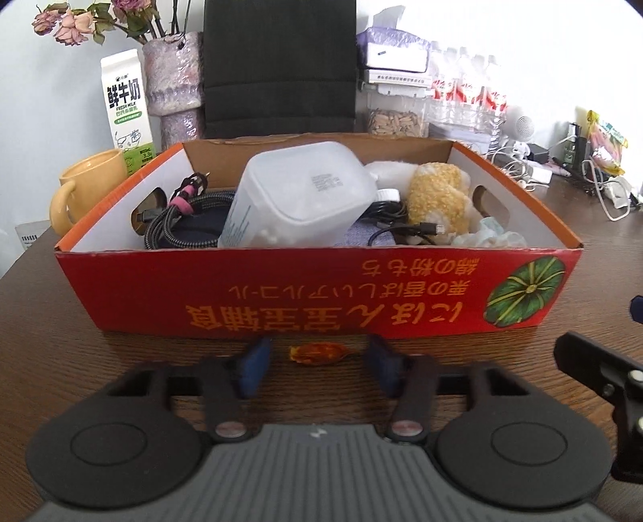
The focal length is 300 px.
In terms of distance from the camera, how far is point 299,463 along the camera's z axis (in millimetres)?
49

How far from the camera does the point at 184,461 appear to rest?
4.5cm

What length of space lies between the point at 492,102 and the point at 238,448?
643mm

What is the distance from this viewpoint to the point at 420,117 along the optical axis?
0.43 metres

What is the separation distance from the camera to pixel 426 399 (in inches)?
2.77

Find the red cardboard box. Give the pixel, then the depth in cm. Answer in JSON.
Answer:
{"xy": [321, 289], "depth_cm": 14.1}

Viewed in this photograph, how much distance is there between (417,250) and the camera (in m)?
0.13

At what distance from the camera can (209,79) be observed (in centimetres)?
40.2

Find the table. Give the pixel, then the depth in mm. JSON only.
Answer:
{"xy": [120, 353], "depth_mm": 158}

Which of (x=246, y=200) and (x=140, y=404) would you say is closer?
(x=140, y=404)

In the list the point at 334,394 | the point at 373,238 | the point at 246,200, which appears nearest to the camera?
the point at 246,200

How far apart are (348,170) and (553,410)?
12.9 centimetres

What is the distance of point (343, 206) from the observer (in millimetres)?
128

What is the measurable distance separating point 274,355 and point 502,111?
611mm

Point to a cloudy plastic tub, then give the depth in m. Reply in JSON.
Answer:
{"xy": [297, 197], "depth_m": 0.119}

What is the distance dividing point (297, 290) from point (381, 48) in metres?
0.41

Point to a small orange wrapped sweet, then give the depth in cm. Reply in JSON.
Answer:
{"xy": [319, 353], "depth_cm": 15.2}

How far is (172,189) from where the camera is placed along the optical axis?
0.901ft

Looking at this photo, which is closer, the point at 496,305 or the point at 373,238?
the point at 496,305

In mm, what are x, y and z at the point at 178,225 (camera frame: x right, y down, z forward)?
(-110, -33, 214)

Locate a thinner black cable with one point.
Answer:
[424,229]

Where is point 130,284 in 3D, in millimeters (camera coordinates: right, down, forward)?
(-101, 9, 137)
